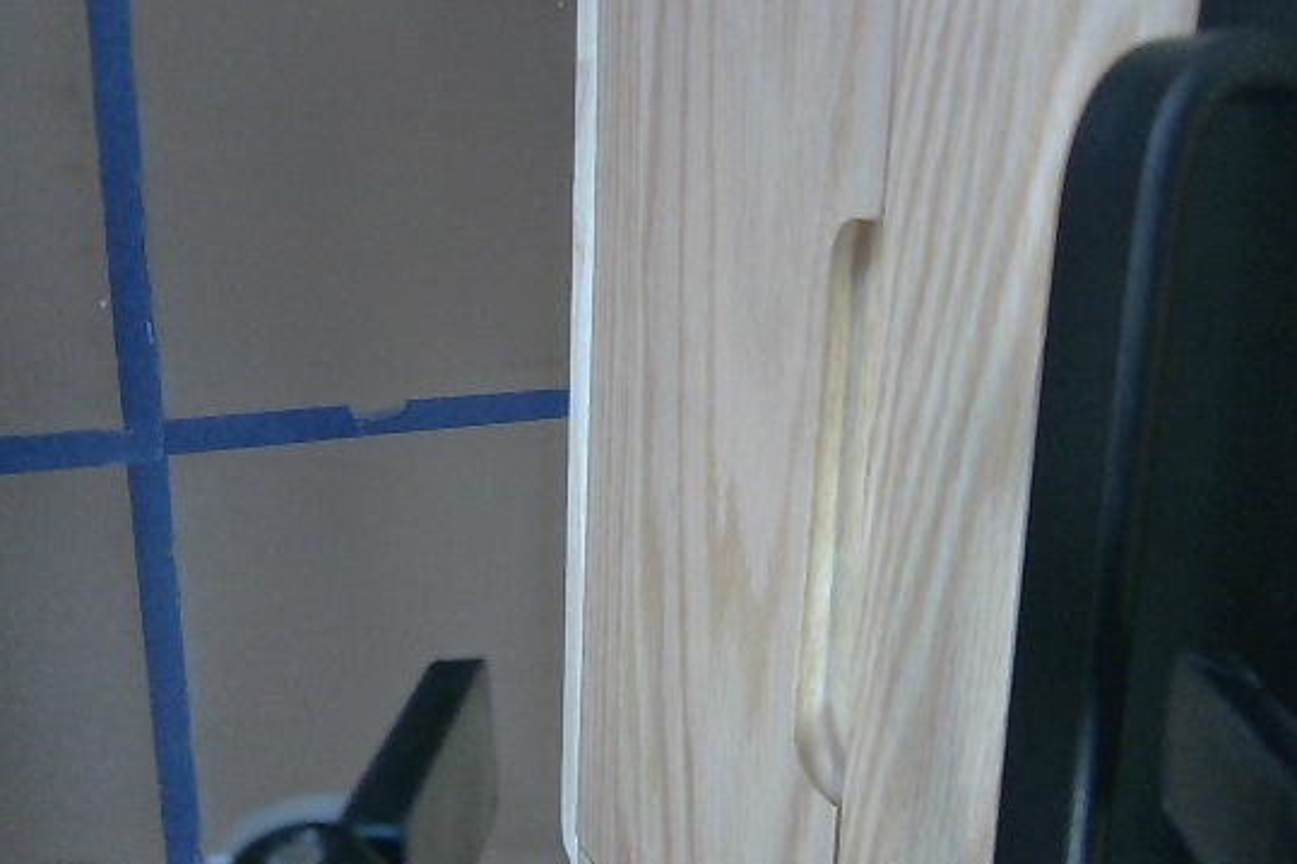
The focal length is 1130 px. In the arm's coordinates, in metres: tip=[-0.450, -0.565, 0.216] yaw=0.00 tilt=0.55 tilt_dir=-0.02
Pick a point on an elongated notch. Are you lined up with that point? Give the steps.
Elongated notch: at (833, 516)
Spot straight below the gripper: (427, 414)
Error right in the picture ≈ 0.046 m
Error up in the picture ≈ 0.000 m
Picture right, in the arm's axes = (cos(yaw), sin(yaw)) = (cos(0.00), sin(0.00)) = (1.000, 0.000)
Picture up, in the arm's axes = (-sin(yaw), cos(yaw)) = (0.000, 1.000)
Move = error right * picture right + error up * picture up = 0.046 * (1.000, 0.000) + 0.000 * (0.000, 1.000) = (0.046, 0.000) m
Goal = tip + move = (-0.450, -0.565) + (0.046, 0.000) = (-0.404, -0.565) m
Length of the move = sqrt(0.046^2 + 0.000^2) = 0.046 m
Lined up (within 0.02 m)? 0.046 >= 0.02, so no
